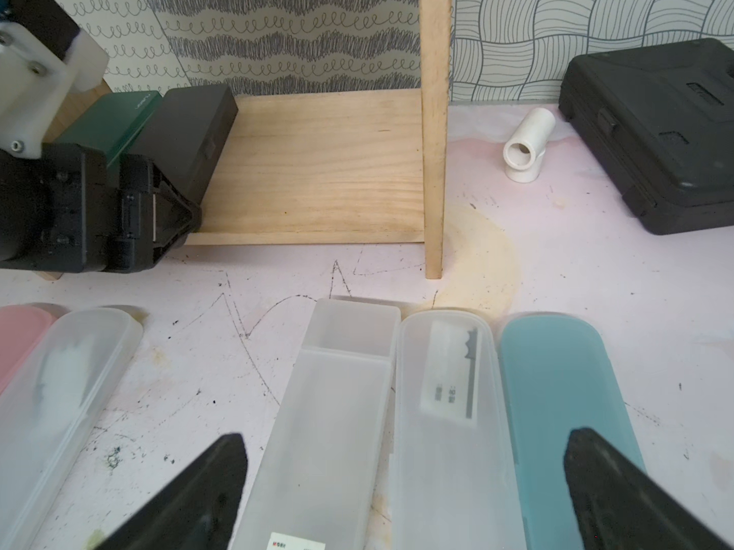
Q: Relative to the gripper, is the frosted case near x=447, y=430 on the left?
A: no
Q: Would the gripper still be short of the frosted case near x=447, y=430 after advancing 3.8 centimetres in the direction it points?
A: yes
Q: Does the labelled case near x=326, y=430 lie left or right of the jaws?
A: Left, I think.
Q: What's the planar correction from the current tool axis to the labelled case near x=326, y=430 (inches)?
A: Move the gripper 2.0 inches to the left and 4.3 inches down.
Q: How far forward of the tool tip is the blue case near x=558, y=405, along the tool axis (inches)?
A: 4.1 inches in the pointing direction.
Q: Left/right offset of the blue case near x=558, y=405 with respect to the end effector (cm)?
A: From here, 10.4 centimetres to the right.
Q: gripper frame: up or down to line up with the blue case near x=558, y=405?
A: In gripper coordinates, the vertical direction toward the blue case near x=558, y=405 is down.
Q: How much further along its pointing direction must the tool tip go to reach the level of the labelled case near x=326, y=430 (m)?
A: 0.091 metres or so.
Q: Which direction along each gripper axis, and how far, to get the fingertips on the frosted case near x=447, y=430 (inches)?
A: In the end effector's frame, the offset from the fingertips to the frosted case near x=447, y=430 is 1.1 inches to the right, 4.3 inches down and 3.6 inches forward.
